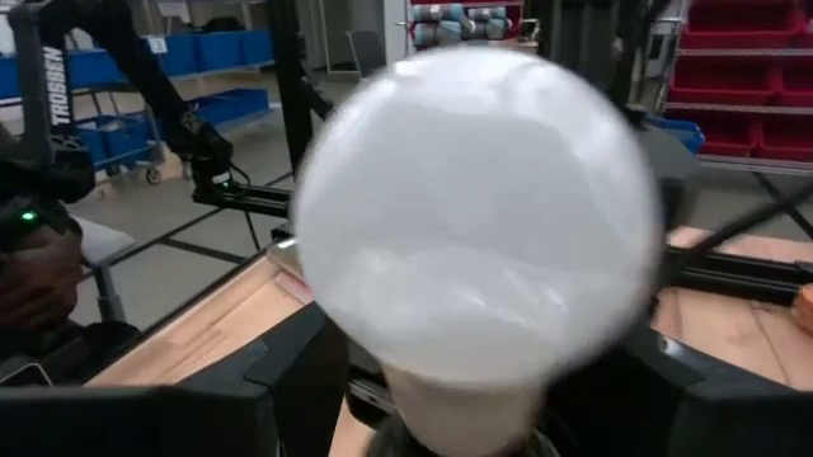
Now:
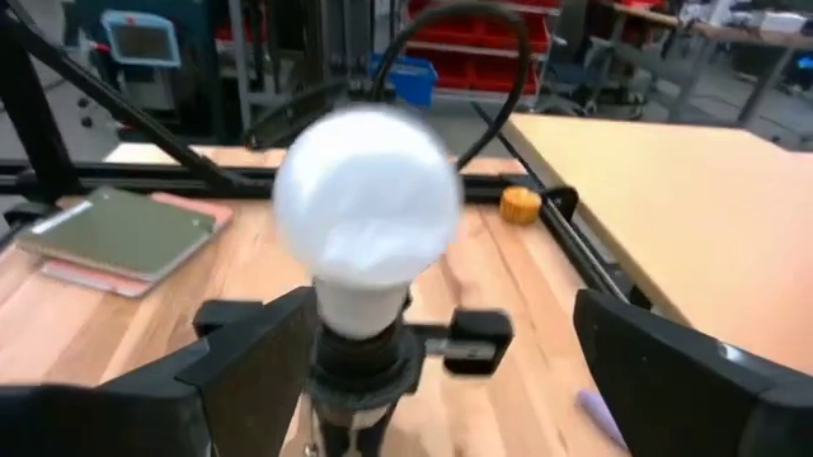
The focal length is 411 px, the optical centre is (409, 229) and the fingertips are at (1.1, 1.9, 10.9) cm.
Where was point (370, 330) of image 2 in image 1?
[462, 451]
